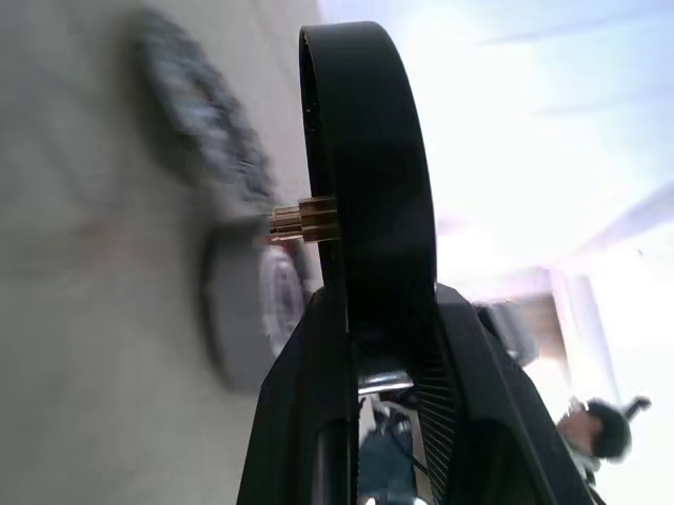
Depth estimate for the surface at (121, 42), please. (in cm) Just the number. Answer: 17.7
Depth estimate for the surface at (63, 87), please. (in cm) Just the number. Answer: 14.3
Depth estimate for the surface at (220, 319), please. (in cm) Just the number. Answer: 22.1
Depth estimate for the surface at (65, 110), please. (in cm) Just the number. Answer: 14.3
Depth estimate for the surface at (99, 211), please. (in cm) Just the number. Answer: 15.2
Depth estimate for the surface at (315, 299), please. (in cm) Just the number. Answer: 8.1
